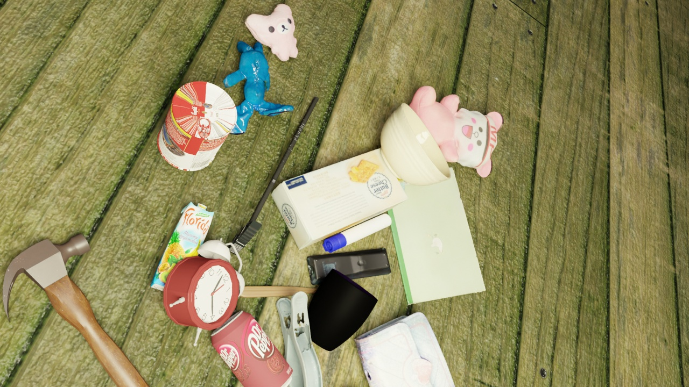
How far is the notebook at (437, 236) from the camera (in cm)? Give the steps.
Edge pixels: (408, 184), (439, 299)
Actual span parallel to the image plane ≈ 22.3 cm
Span in the image = √((439 - 408)² + (299 - 184)²) = 119 px
Focal length ≈ 490 px
Depth = focal length × actual span / span in the image = 490 × 22.3 / 119 = 91.8 cm
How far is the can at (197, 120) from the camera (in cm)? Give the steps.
Edge pixels: (219, 86), (170, 164)
Actual span parallel to the image plane ≈ 13.1 cm
Span in the image = √((219 - 170)² + (164 - 86)²) = 92 px
Depth = focal length × actual span / span in the image = 490 × 13.1 / 92 = 69.8 cm
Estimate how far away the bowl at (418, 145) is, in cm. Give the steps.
Edge pixels: (400, 104), (446, 180)
Actual span parallel to the image plane ≈ 15.1 cm
Span in the image = √((446 - 400)² + (180 - 104)²) = 89 px
Depth = focal length × actual span / span in the image = 490 × 15.1 / 89 = 83.1 cm
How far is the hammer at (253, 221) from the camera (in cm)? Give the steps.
Edge pixels: (318, 100), (233, 247)
Actual span parallel to the image plane ≈ 27.1 cm
Span in the image = √((318 - 233)² + (247 - 100)²) = 170 px
Depth = focal length × actual span / span in the image = 490 × 27.1 / 170 = 78.1 cm
